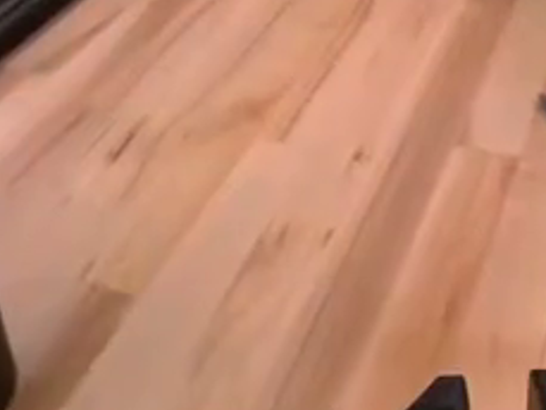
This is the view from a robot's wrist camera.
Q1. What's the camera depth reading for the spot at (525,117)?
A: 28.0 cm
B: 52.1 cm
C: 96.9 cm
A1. B

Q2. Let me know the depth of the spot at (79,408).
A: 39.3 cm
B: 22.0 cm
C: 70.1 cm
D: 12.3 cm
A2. A

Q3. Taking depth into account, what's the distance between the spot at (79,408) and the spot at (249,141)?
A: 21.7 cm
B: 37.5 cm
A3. A

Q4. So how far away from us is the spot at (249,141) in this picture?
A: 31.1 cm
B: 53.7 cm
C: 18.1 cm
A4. B

